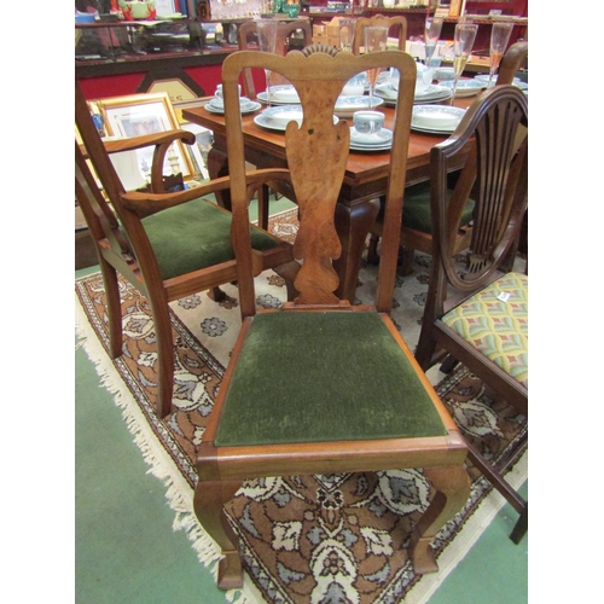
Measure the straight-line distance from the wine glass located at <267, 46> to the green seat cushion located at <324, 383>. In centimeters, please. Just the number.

114

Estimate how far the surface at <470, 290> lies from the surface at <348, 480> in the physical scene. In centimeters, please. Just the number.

55

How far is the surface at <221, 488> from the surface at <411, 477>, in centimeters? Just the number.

56

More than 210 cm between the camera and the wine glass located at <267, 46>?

No

